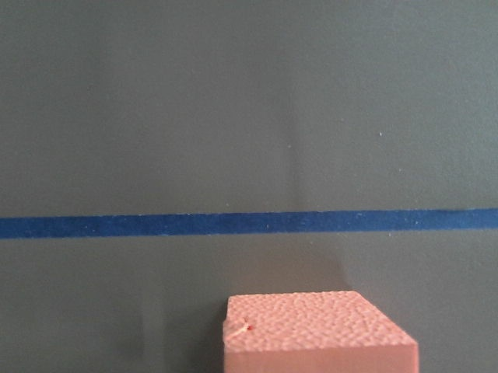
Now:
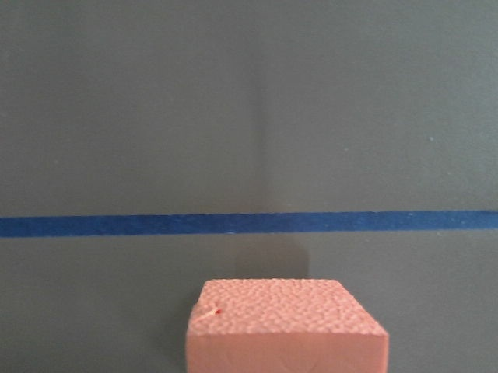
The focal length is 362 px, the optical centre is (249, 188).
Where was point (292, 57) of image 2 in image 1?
[230, 52]
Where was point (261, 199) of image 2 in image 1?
[199, 199]
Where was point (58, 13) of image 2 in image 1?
out of view
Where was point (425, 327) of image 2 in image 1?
hidden
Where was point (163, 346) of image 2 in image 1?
[94, 359]
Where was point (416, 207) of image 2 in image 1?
[366, 207]
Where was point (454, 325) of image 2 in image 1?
[414, 336]
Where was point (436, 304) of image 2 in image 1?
[393, 312]
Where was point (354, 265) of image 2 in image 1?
[300, 269]
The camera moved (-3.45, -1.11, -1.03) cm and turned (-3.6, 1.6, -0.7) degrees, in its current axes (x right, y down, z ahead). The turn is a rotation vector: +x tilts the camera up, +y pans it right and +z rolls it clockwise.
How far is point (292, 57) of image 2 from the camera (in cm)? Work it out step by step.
In image 1: (230, 52)
Lens distortion: small
With the camera's turn undone = (230, 52) rotated by (3.6, -1.6, 0.7) degrees = (221, 25)
Shift in x = 221 - 292 = -71 px
Pixels from centre = 221 - 249 = -28 px
Depth = (focal length · move right - pixels from centre · move ahead) / shift = (362 · (-3.45) - (-28) · (-1.03)) / (-71) = (-1248.9 - 28.84) / (-71) = -1277.74 / (-71) = 18.0 cm
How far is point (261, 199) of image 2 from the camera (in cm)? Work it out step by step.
In image 1: (199, 199)
Lens distortion: small
With the camera's turn undone = (199, 199) rotated by (3.6, -1.6, 0.7) degrees = (189, 176)
Shift in x = 189 - 261 = -72 px
Pixels from centre = 189 - 249 = -60 px
Depth = (focal length · move right - pixels from centre · move ahead) / shift = (362 · (-3.45) - (-60) · (-1.03)) / (-72) = (-1248.9 - 61.8) / (-72) = -1310.7 / (-72) = 18.2 cm
